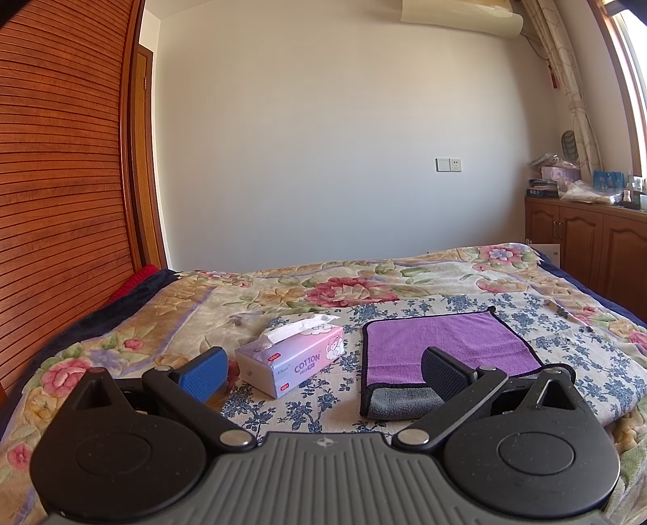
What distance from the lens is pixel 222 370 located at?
5.09 inches

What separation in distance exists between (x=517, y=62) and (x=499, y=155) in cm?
80.0

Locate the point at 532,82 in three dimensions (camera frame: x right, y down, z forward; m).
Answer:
(1.487, -1.420, 1.426)

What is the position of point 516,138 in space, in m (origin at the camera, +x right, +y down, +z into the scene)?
(1.288, -0.959, 1.581)

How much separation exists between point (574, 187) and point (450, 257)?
3.399ft

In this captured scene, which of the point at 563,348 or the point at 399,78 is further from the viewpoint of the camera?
the point at 399,78

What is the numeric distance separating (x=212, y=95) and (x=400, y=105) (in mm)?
1207

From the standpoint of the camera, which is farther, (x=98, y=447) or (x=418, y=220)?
(x=418, y=220)

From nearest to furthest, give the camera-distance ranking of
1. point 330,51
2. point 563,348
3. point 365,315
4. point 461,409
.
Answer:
point 461,409 < point 563,348 < point 365,315 < point 330,51

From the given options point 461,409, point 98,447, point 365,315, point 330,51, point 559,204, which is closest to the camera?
point 98,447

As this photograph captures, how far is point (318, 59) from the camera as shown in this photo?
151.3 centimetres

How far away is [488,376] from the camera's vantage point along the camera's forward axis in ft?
0.28

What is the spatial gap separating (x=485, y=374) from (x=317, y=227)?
5.837 ft

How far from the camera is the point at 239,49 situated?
1488mm

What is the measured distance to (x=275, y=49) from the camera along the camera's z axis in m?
1.49

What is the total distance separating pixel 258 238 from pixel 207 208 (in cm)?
40.2

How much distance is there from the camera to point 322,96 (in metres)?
1.59

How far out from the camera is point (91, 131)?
0.61 metres

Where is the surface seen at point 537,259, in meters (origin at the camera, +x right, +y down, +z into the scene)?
(0.800, -0.076, 0.939)

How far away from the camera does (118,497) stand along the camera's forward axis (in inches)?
1.33

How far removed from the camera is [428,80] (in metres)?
1.52

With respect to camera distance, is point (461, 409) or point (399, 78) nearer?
point (461, 409)

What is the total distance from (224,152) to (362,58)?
1061 millimetres
